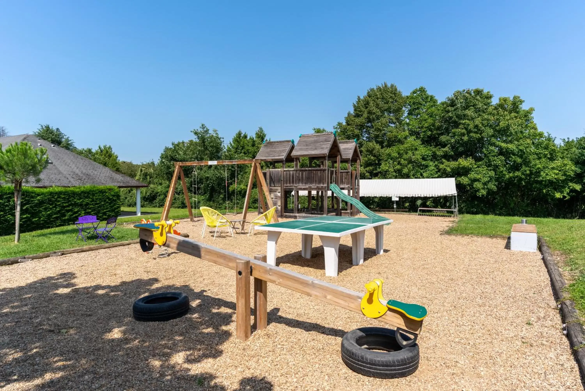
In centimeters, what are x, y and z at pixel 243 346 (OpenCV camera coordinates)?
(-57, 174, 388)

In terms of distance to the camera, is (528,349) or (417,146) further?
(417,146)

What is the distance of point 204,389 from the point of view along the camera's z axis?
9.97ft

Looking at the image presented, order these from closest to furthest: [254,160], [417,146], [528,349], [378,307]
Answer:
[378,307], [528,349], [254,160], [417,146]

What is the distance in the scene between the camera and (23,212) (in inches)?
564

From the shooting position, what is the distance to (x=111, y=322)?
4.61 metres

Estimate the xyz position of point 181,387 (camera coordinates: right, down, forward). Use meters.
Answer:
(-1.01, 1.75, 3.07)

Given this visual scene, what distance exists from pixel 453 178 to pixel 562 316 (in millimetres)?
22208

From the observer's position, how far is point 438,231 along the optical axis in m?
14.1

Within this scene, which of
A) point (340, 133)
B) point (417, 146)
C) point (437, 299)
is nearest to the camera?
point (437, 299)

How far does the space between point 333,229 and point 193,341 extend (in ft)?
12.5

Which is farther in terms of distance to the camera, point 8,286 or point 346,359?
point 8,286

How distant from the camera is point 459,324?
4547 millimetres

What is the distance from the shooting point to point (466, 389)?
3031mm

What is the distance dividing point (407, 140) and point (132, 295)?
29282mm

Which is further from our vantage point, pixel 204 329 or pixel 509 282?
pixel 509 282

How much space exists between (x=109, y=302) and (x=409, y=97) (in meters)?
35.8

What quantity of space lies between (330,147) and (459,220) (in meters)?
8.28

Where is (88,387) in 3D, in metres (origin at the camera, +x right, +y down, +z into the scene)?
(-1.86, 1.74, 3.06)

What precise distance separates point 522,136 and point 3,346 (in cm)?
3165

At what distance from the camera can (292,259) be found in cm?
865

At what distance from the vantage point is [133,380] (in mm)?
3168

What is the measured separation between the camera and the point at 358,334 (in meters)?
3.66
